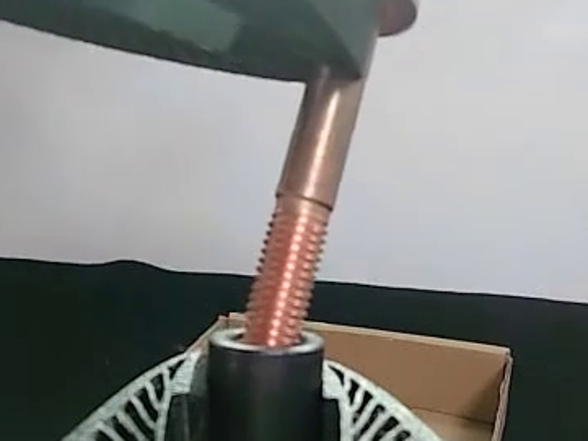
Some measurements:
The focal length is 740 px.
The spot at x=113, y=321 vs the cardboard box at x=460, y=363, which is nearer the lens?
the cardboard box at x=460, y=363
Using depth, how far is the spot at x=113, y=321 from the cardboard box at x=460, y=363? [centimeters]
about 25.8 cm
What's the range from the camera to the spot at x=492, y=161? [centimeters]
about 47.2 cm
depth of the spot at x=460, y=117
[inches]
about 18.4 in
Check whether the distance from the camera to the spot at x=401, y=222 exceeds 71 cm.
no
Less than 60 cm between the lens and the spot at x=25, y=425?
yes
